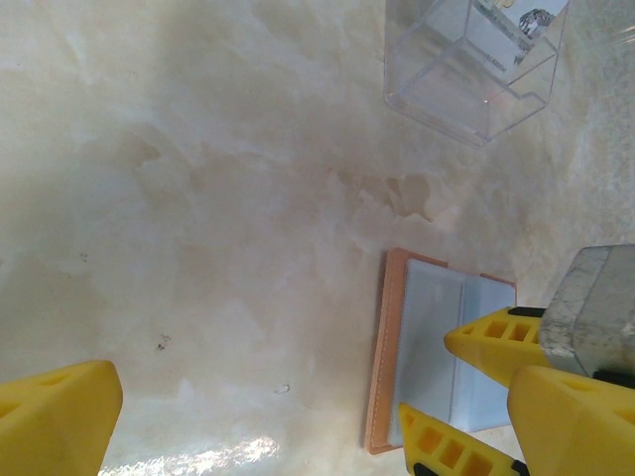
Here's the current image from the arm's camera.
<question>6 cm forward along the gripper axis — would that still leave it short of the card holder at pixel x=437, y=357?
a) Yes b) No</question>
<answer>a</answer>
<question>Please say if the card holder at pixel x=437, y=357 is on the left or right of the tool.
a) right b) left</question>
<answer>a</answer>
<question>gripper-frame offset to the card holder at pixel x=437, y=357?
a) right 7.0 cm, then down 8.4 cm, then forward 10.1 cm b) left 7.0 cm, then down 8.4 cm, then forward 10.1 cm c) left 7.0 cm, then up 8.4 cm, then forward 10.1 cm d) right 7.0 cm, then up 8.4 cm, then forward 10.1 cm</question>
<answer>a</answer>
